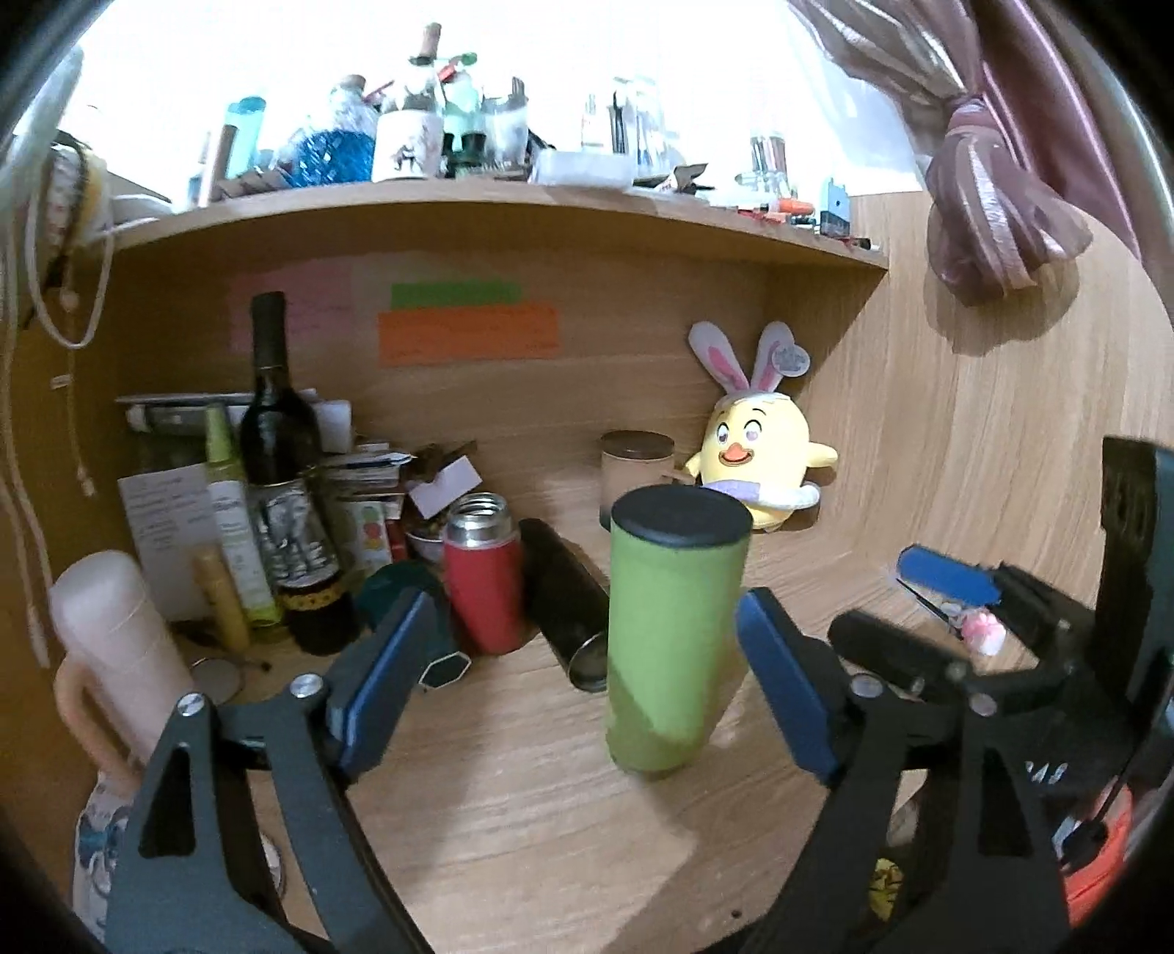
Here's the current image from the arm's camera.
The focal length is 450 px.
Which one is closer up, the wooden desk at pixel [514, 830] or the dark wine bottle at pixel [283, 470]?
wooden desk
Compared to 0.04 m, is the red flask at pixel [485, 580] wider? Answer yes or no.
yes
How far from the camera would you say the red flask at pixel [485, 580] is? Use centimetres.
32.4
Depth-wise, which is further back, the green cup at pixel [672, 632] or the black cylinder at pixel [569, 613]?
black cylinder
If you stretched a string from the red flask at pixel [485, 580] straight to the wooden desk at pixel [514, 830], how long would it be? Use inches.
7.1
